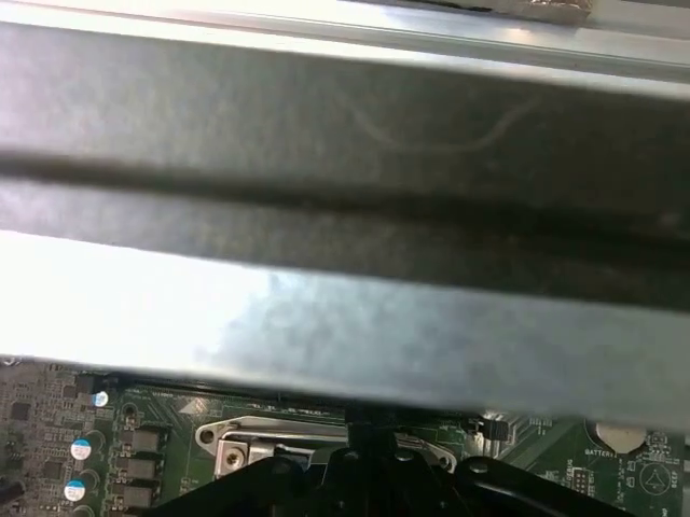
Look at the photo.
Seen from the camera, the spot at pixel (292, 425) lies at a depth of 16.8cm.
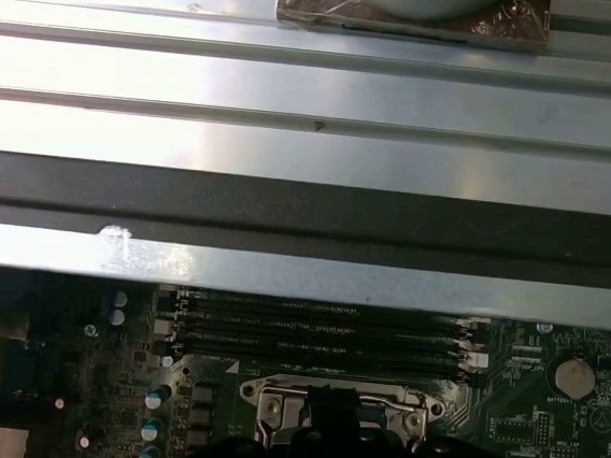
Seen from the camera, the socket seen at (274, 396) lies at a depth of 20.6cm.
